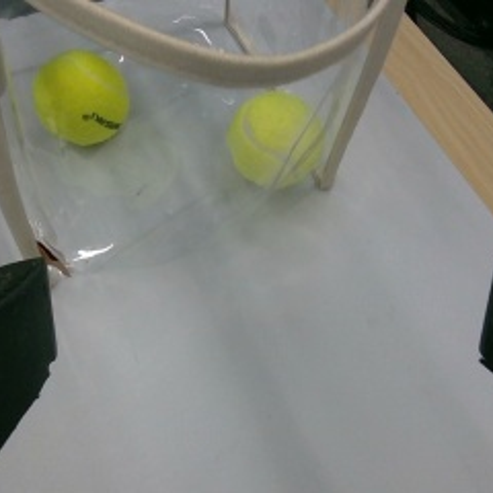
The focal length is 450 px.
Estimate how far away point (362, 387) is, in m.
0.29
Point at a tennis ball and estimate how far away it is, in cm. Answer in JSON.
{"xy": [81, 87], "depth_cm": 31.7}
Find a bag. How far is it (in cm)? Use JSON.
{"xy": [122, 200], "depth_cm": 33.8}
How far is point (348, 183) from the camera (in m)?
0.36
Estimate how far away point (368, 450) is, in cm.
27.5
